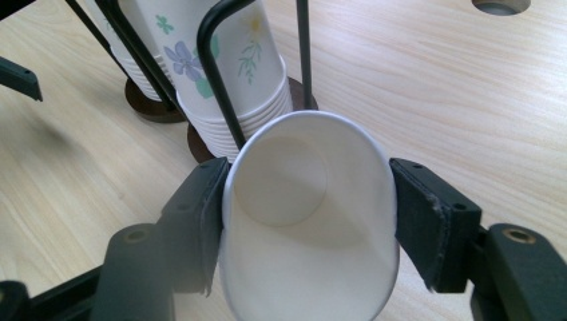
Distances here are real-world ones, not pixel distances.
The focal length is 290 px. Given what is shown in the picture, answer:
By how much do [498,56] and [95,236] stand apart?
0.352 meters

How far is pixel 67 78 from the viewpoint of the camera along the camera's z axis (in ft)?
1.048

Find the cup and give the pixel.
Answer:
(308,214)

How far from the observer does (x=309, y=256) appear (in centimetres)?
12.7

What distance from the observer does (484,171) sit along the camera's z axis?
7.67 inches

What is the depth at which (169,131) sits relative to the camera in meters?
0.255

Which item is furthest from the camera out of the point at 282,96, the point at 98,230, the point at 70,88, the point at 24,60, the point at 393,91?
the point at 24,60

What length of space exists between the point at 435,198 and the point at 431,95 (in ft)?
0.622

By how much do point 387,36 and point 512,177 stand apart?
0.536 feet

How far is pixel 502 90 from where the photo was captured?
0.226 metres

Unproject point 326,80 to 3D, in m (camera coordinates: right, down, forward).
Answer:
(0.039, -0.070, 0.258)

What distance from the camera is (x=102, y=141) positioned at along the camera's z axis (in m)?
0.261

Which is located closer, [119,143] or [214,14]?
[214,14]

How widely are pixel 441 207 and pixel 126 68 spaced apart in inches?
9.90

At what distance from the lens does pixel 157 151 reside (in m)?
0.245

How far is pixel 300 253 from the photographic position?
0.429ft

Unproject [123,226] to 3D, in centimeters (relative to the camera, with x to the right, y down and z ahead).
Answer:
(-11.8, 4.9, 21.4)

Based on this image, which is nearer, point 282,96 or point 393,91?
point 282,96
